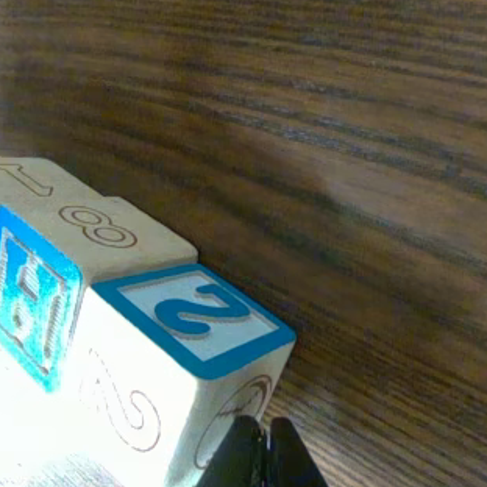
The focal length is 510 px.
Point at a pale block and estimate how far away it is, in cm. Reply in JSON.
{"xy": [181, 348], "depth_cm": 8.2}
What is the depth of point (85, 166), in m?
0.133
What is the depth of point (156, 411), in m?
0.083
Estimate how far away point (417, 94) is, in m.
0.083
